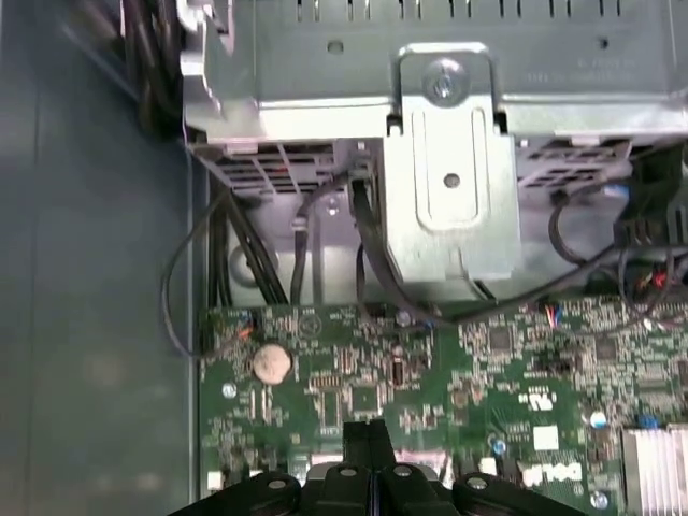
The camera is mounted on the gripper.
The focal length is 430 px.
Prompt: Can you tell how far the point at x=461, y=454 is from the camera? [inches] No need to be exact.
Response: 9

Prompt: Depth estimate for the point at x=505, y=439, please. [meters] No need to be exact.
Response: 0.23

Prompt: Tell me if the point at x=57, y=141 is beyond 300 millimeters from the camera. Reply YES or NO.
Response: NO

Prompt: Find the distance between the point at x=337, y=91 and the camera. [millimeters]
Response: 156

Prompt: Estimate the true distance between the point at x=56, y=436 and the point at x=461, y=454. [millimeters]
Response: 186

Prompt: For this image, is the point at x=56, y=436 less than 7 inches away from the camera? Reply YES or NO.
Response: YES

